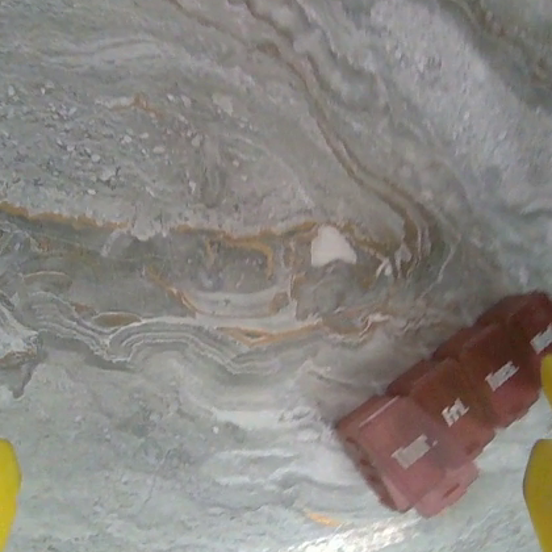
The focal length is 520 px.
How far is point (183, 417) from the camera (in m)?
0.198
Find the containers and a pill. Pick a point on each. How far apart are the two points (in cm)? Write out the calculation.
Containers: at (468, 394), depth ≈ 21.0 cm
Pill: at (333, 247), depth ≈ 22.5 cm
Gap across the image ≈ 8.1 cm
Depth gap = 22.5 − 21.0 = 1.5 cm
Straight-line distance = √(gap across the image² + depth gap²) = √(8.1² + 1.5²) = 8.2 cm
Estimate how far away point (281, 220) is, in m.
0.219
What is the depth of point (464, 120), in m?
0.254
